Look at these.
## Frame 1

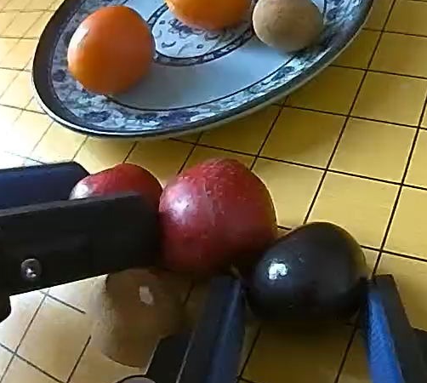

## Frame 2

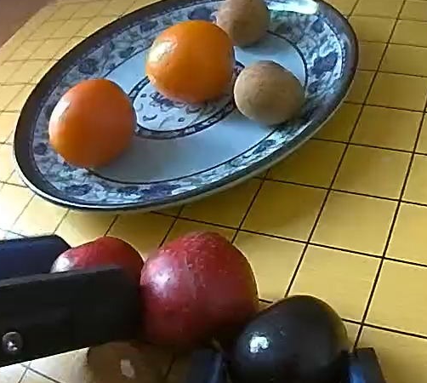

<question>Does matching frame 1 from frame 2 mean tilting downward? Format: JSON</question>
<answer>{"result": "yes"}</answer>
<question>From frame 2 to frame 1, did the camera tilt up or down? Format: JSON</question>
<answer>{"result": "down"}</answer>
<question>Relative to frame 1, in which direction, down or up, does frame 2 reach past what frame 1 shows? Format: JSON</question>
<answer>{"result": "up"}</answer>
